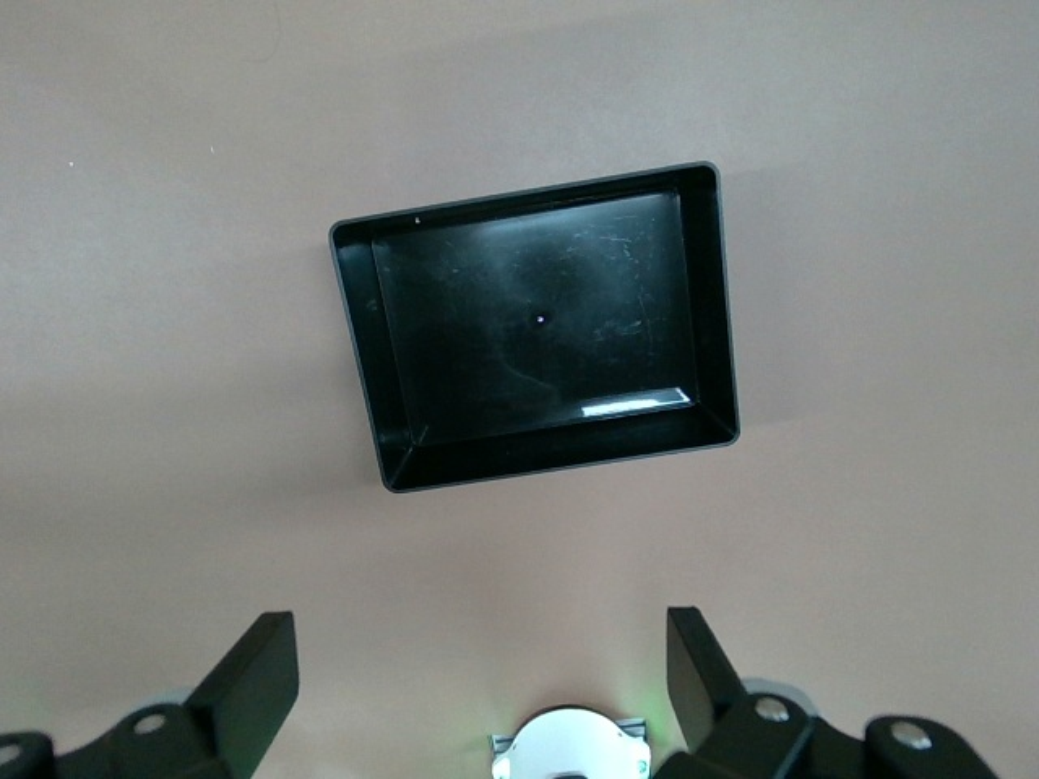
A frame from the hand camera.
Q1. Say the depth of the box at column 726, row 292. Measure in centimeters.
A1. The depth is 54.7 centimeters.

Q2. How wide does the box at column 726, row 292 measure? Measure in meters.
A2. 0.332 meters wide.

